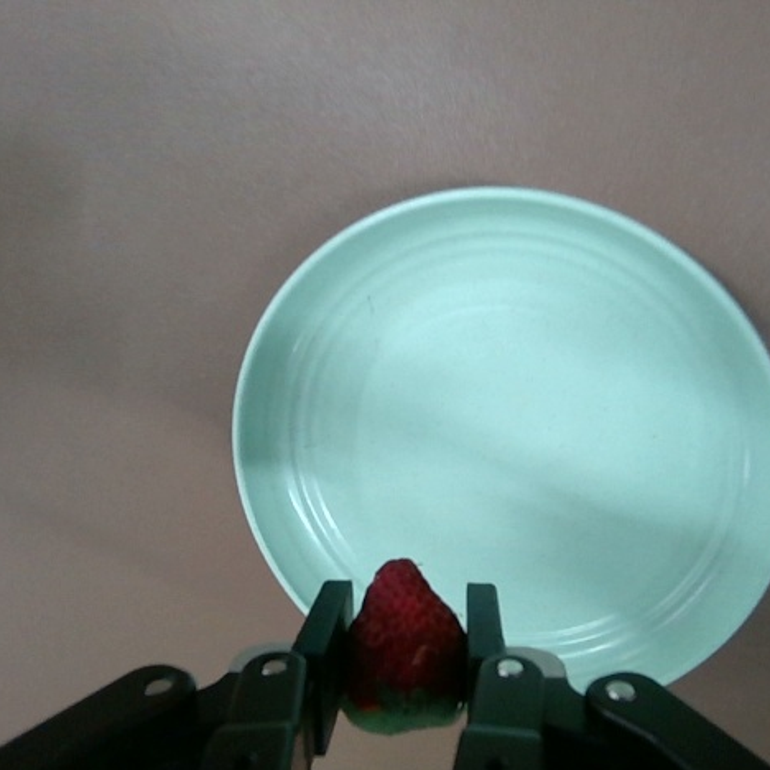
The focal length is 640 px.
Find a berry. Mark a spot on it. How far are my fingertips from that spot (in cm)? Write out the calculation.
Where the fingertips would meet: pixel (407, 642), depth ~ 16.4 cm
Berry: pixel (405, 647), depth ~ 13.2 cm
Forward = object depth - fingertip depth = 13.2 - 16.4 = -3.2 cm
Right of the fingertips ~ 0.2 cm
Down from the fingertips ~ -1.1 cm
Distance = sqrt(forward**2 + right**2 + down**2) = sqrt((-3.2)**2 + 0.2**2 + (-1.1)**2) = 3.4 cm
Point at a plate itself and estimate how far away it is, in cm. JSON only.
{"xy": [575, 413], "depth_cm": 23.4}
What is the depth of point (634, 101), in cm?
20.4
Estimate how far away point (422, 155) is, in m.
0.22
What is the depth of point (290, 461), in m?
0.26
